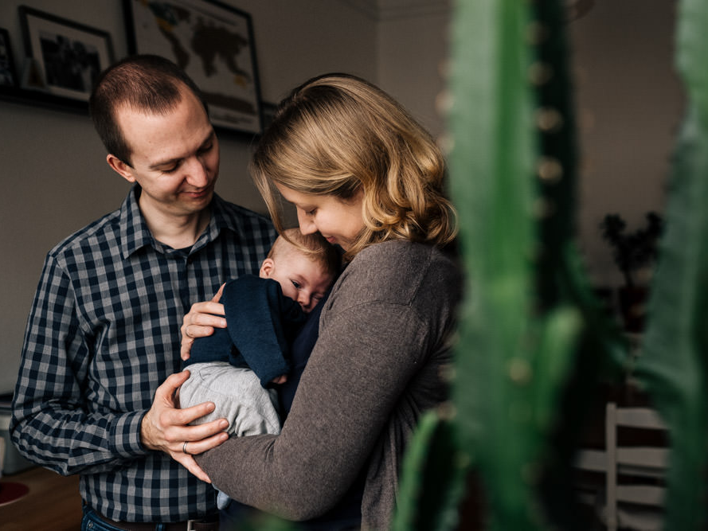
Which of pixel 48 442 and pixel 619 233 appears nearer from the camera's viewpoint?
pixel 48 442

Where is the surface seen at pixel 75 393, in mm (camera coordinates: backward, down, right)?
(-1506, 300, -653)

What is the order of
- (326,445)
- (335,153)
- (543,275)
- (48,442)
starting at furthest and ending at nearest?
(48,442), (335,153), (326,445), (543,275)

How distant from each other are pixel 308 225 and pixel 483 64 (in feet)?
3.25

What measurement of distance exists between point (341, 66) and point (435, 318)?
12.5 feet

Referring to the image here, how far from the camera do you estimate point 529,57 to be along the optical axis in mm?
273

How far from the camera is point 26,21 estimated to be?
85.5 inches

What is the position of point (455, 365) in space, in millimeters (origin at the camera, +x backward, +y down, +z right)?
(-307, 48, 49)

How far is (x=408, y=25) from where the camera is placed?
486cm

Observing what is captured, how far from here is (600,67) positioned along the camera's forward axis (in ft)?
14.1

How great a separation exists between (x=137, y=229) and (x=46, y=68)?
3.56ft

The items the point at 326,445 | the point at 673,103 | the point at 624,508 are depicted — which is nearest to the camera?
the point at 326,445

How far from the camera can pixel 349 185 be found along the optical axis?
1.11 metres

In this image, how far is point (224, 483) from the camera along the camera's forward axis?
1.01m

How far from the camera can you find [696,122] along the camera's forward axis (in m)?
0.27

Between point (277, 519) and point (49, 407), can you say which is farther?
point (49, 407)

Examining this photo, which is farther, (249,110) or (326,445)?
(249,110)

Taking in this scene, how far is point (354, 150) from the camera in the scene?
108cm

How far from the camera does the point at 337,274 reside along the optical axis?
1.69 metres

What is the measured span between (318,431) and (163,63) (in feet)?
3.49

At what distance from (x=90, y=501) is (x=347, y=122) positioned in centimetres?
106

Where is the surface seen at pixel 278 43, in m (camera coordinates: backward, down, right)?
(-3.78, -1.32, -0.45)

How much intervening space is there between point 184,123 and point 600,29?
12.3ft
